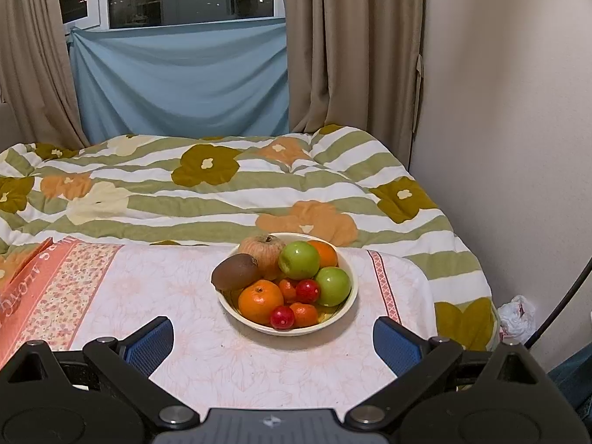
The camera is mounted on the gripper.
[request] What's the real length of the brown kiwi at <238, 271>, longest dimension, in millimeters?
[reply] About 63 millimeters
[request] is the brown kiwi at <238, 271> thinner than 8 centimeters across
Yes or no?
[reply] Yes
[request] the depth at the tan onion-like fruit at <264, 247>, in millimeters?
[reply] About 443 millimeters
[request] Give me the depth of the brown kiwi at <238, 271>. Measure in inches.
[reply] About 16.0 inches
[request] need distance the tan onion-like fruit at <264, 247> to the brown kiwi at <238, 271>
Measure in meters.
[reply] About 0.057 meters
